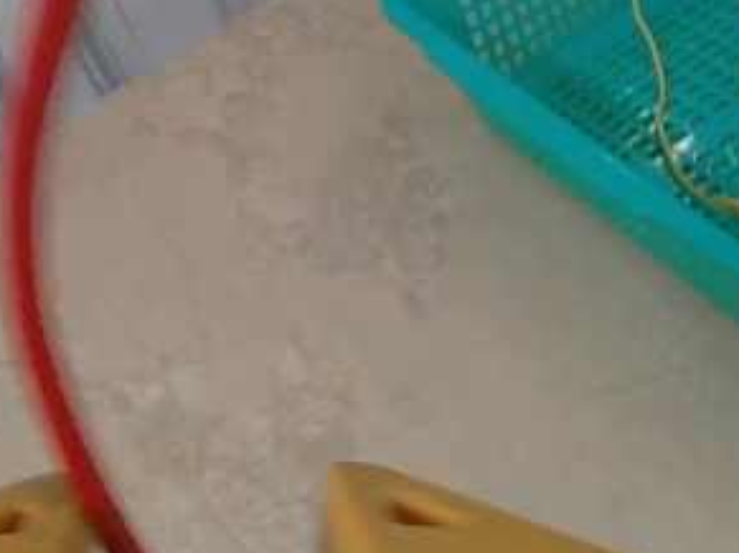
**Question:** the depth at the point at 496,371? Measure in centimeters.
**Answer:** ~50.4 centimeters

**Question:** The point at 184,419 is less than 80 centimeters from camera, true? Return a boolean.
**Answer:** true

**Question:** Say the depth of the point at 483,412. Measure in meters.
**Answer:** ~0.494 meters

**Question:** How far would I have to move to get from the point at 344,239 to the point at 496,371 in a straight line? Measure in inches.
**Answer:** ~4.6 inches

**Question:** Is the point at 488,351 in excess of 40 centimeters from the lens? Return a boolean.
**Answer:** true

